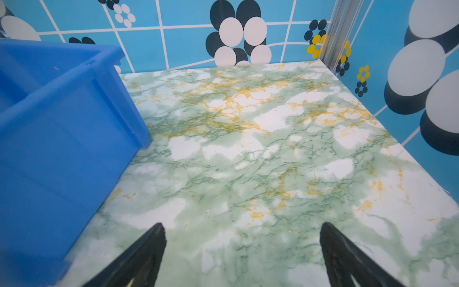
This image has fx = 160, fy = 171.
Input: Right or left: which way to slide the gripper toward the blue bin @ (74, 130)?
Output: Left.
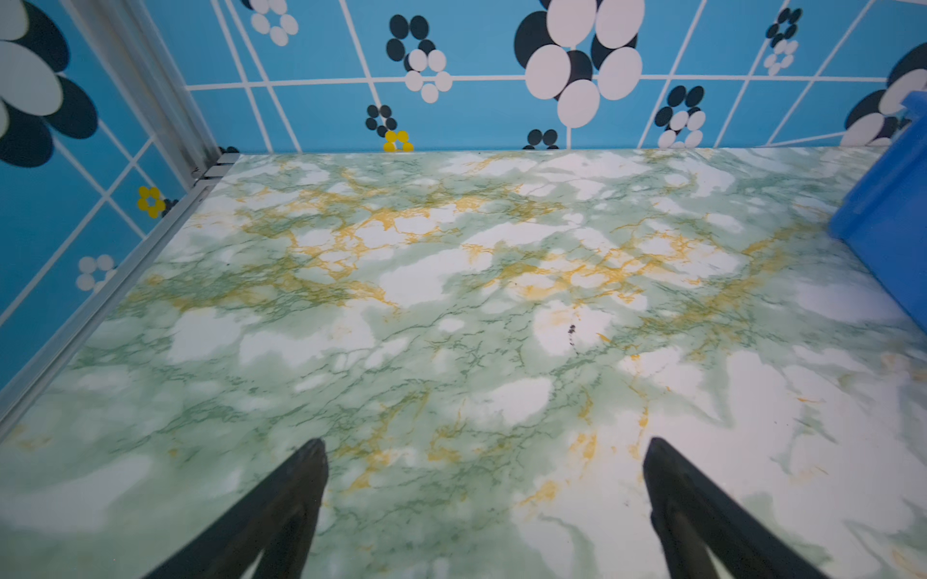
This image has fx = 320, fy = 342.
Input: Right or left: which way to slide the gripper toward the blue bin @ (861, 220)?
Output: Right.
